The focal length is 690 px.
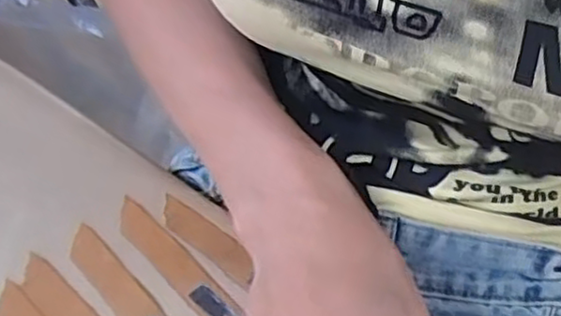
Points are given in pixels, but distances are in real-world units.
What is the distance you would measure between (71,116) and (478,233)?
25.2cm

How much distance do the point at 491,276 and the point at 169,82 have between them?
19.8cm

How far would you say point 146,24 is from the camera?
366mm

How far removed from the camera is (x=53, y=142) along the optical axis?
438mm

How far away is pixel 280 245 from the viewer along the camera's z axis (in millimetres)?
270

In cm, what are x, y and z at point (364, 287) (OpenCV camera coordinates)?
(3.0, 4.6, 24.3)

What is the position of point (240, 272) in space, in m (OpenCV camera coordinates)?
(-0.018, 0.056, 0.345)

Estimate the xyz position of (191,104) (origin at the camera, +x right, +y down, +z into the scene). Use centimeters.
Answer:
(-3.8, -2.4, 33.7)

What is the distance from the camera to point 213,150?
1.056 ft

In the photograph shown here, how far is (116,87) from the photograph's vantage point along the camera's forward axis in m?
1.217

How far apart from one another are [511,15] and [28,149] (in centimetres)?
30.4

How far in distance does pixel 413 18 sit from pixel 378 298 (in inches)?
3.99

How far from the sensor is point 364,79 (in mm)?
290

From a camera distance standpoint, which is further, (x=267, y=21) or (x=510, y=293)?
(x=510, y=293)

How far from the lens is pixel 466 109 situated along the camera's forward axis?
0.889 feet

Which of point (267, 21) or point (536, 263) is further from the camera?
point (536, 263)

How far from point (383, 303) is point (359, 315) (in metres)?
0.011

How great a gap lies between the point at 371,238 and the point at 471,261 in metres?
0.132

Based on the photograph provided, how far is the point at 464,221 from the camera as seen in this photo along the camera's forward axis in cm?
36.4

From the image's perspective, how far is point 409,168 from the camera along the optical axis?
360mm
